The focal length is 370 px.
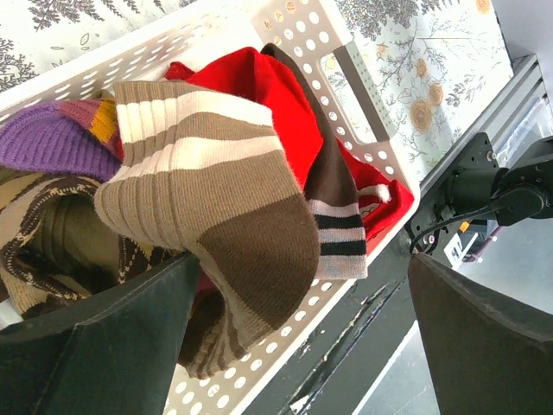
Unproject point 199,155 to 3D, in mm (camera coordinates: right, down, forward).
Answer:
(-32, -22, 161)

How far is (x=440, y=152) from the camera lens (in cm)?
45.3

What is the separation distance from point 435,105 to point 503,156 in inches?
6.54

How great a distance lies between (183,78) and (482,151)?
15.92 inches

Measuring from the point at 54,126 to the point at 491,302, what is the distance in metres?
0.206

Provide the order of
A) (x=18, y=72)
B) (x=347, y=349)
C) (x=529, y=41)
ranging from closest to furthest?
(x=18, y=72) → (x=347, y=349) → (x=529, y=41)

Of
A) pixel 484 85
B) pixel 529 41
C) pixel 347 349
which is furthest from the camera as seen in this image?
pixel 529 41

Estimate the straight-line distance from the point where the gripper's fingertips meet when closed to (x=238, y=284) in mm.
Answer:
28

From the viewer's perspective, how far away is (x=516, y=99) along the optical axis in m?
0.544

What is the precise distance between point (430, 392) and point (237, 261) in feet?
1.395

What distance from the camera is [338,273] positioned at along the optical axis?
26.6 cm

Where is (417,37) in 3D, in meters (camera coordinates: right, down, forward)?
(0.168, -0.202, 0.427)

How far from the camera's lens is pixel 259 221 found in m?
0.146

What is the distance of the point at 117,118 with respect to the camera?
18.6cm

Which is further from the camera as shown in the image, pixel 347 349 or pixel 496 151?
pixel 496 151

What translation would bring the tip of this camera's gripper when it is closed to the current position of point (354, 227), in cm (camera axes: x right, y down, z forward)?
(4.5, -0.6, 11.5)

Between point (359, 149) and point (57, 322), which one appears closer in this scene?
point (57, 322)

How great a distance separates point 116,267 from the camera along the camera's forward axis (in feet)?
0.650

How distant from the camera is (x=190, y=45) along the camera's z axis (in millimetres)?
281

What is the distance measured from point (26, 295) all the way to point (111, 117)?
0.381 feet

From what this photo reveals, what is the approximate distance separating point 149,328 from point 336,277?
180mm

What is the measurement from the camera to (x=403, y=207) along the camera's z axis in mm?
291

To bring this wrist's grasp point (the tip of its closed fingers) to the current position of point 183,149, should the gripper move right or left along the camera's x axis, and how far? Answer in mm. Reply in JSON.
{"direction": "left", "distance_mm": 51}

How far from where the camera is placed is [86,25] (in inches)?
10.19

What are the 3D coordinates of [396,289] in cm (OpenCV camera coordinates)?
(13.7, 9.3, 41.2)

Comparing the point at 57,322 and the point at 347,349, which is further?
the point at 347,349

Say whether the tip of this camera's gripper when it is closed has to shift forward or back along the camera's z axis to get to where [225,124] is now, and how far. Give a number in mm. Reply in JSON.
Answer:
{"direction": "forward", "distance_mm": 26}
